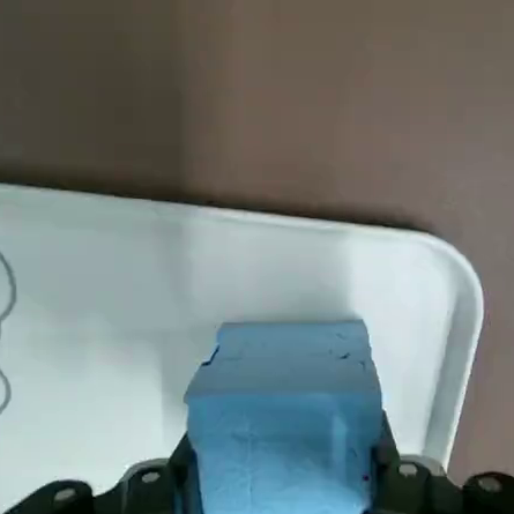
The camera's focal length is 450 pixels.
For a straight-on approach to the blue foam block near (287, 394), what lateral and vertical repositioning does the gripper need first? Answer in inches.
Answer:
0.0 to the left, 0.9 up
